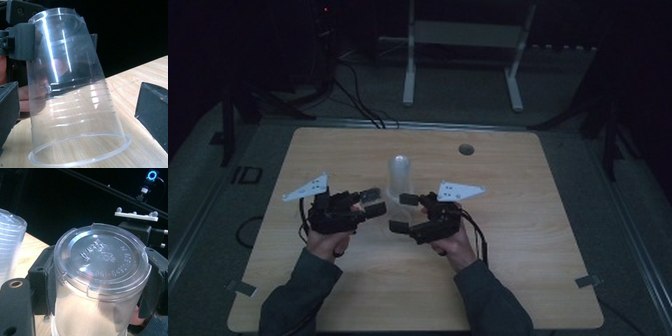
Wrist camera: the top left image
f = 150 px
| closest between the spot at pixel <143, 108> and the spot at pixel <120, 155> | spot at pixel <143, 108> |
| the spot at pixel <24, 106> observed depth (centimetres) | 17.9 |
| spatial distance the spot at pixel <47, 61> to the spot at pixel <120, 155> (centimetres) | 22.7 |
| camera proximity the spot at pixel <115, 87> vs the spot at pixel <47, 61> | spot at pixel <47, 61> |
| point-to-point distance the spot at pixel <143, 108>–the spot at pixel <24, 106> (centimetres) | 13.2 |
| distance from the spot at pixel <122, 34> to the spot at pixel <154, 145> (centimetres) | 91.8 |
